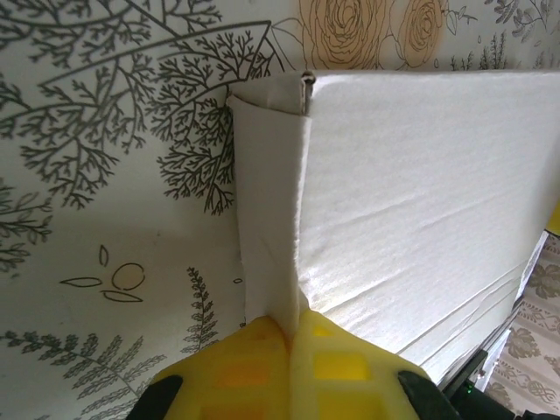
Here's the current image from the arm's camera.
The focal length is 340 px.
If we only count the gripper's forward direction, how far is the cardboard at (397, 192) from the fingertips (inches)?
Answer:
around 0.7 inches
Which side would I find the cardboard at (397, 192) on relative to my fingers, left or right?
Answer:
right
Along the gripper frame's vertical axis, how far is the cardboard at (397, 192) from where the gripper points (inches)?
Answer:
1.4 inches up
